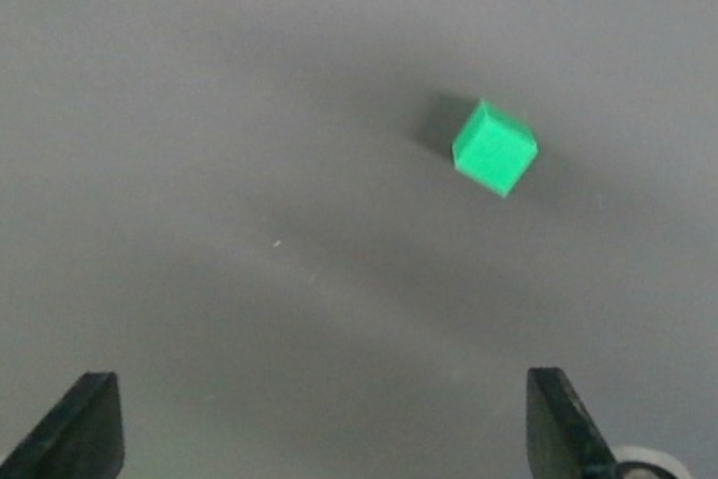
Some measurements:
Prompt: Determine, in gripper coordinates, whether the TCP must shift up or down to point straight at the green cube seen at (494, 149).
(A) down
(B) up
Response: (B)

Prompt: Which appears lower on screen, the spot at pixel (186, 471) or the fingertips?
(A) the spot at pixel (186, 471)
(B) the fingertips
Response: (A)

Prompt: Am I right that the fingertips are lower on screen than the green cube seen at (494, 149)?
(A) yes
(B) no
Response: (A)

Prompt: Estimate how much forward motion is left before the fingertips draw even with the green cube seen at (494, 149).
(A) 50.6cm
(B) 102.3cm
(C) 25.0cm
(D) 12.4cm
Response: (C)

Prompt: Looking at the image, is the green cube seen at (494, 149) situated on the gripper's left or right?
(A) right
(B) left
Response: (A)

